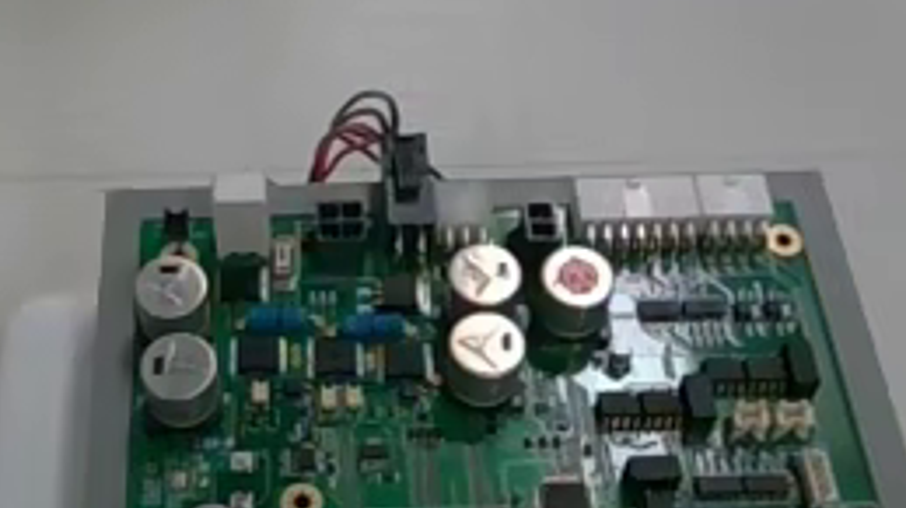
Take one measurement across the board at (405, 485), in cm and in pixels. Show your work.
Physical span ≈ 17.2 cm
Edge pixels: (126, 494), (871, 471)
Apparent span = √((871 − 126)² + (494 − 471)²) = 745 px
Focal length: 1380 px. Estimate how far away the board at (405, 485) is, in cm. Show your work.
Distance from the camera = focal length × physical span ÷ apparent span = 1380 × 17.2 ÷ 745 = 31.9 cm
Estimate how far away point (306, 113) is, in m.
0.574
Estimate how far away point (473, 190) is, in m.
0.358
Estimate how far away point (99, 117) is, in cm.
57.6
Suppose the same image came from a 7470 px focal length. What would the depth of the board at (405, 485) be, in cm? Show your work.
Distance from the camera = focal length × physical span ÷ apparent span = 7470 × 17.2 ÷ 745 = 172.5 cm
